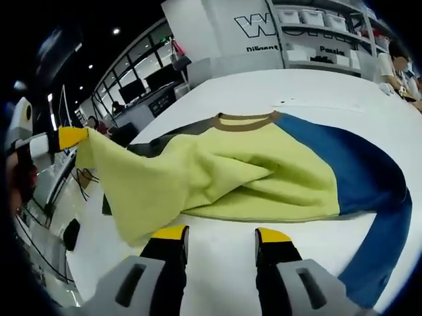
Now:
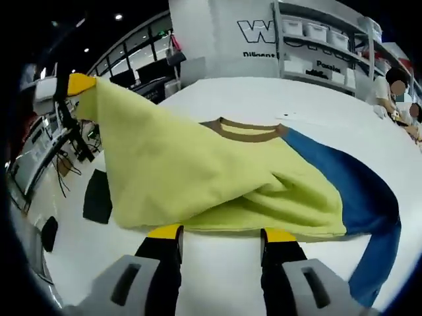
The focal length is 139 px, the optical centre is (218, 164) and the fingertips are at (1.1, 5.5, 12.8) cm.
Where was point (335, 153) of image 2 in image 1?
[331, 130]
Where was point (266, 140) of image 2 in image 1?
[259, 127]
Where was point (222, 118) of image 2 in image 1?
[221, 113]
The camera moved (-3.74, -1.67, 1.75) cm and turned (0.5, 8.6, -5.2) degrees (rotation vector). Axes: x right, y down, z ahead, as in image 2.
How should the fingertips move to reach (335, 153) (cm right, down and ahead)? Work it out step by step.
Match in image 1: (331, 130)
Lens distortion: too large to triangulate
Estimated depth ≈ 17.4 cm
Right of the camera ≈ 19.9 cm
Down from the camera ≈ -1.9 cm
Offset = (right, down, depth) - fingertips = (19.9, -1.9, 17.4) - (1.1, 5.5, 12.8) = (18.8, -7.4, 4.6) cm
If I closed now, would that point be between the fingertips? no
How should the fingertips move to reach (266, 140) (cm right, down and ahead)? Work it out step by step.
Match in image 1: (259, 127)
Lens distortion: small
With the camera's turn undone = (259, 127) rotated by (-0.5, -8.6, 5.2) degrees = (240, 132)
Shift in x = 240 - 266 = -26 px
Pixels from centre = 240 - 218 = 22 px
Depth = (focal length · move right - pixels from centre · move ahead) / shift = (139 · (-3.74) - 22 · 1.75) / (-26) = (-519.86 - 38.5) / (-26) = -558.36 / (-26) = 21.5 cm
Right of the camera ≈ 7.7 cm
Down from the camera ≈ -3.9 cm
Offset = (right, down, depth) - fingertips = (7.7, -3.9, 21.5) - (1.1, 5.5, 12.8) = (6.6, -9.4, 8.7) cm
If I closed now, would that point be between the fingertips? no
